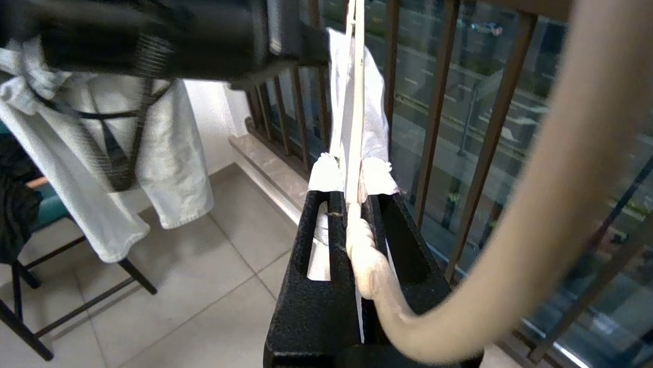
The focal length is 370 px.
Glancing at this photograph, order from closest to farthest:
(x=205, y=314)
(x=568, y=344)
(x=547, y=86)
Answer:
(x=547, y=86), (x=568, y=344), (x=205, y=314)

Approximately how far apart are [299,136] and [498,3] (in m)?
0.900

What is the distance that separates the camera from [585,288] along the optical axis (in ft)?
2.143

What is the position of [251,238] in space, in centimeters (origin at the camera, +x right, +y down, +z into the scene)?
(-31.4, 22.3, 152.0)

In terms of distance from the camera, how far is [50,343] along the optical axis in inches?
52.69

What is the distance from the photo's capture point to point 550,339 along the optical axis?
29.87 inches

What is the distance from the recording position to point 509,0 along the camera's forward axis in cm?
49.9

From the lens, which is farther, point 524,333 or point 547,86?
point 524,333

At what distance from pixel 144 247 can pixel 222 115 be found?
2.204 ft

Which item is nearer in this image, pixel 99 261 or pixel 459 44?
pixel 459 44

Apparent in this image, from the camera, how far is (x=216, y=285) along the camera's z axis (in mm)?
1410

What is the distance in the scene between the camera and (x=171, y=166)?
1.009 meters

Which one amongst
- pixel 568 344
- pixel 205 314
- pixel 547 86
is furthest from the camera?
pixel 205 314

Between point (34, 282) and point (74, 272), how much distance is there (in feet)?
0.489

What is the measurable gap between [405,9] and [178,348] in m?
1.263

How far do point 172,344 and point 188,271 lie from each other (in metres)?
0.291

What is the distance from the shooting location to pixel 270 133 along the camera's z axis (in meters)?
1.495

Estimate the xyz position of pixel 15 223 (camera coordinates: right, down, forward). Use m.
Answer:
(-0.819, 0.105, 0.938)

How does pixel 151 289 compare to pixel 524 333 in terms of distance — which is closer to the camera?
pixel 524 333

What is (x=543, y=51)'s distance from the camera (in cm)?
52.1

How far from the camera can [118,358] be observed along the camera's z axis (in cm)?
127.2

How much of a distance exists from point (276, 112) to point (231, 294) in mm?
710

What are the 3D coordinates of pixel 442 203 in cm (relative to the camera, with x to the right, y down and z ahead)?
(27.7, 4.7, 88.5)
